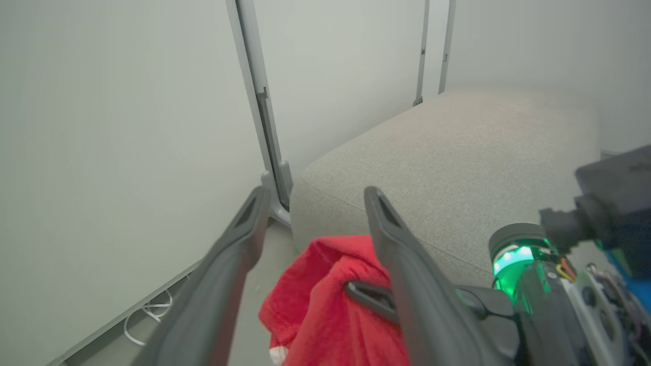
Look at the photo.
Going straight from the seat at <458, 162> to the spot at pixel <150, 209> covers 714 mm.
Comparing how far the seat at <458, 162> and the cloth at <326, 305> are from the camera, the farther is the seat.
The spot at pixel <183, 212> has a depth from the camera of 655 mm.
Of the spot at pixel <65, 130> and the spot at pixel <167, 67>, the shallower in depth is the spot at pixel <65, 130>.
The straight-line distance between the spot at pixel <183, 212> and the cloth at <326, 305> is 650 mm.
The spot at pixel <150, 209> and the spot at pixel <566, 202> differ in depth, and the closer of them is the spot at pixel <566, 202>.
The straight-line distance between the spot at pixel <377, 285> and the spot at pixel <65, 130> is 615 mm.
